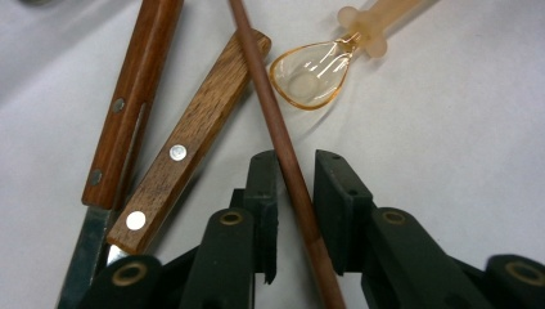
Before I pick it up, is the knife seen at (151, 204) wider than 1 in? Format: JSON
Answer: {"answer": false}
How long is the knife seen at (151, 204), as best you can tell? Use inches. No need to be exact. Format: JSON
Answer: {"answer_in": 3}
